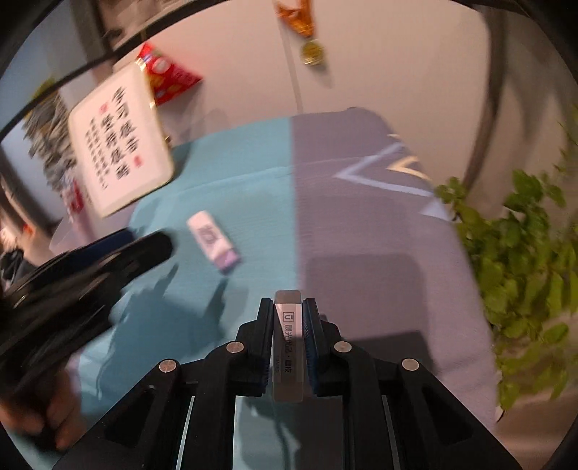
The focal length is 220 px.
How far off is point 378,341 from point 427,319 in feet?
0.136

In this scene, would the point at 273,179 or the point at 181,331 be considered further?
the point at 273,179

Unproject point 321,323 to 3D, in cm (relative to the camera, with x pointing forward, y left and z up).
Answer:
(9.5, -1.5, -3.4)

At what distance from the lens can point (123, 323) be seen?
0.177 m

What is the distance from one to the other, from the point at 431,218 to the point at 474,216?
1.105 ft

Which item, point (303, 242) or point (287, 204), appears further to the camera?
point (287, 204)

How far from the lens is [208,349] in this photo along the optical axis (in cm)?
15.1

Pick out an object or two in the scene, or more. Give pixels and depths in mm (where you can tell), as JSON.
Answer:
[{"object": "green plant", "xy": [524, 259]}, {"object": "printed sleeve", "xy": [289, 343], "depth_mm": 106}, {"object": "grey-purple mat", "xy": [379, 216], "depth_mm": 193}]

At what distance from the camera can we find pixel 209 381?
5.8 centimetres

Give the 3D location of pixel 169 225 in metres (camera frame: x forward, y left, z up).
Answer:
(0.247, 0.145, 0.027)

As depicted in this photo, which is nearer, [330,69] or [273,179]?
[273,179]

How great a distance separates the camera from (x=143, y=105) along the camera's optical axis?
0.795 ft

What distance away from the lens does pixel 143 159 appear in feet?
0.928

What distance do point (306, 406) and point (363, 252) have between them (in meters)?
0.124

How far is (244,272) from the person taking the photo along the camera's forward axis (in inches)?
7.39

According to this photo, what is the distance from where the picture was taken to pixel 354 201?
0.209m

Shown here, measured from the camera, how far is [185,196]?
10.85 inches

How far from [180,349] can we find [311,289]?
0.120 m
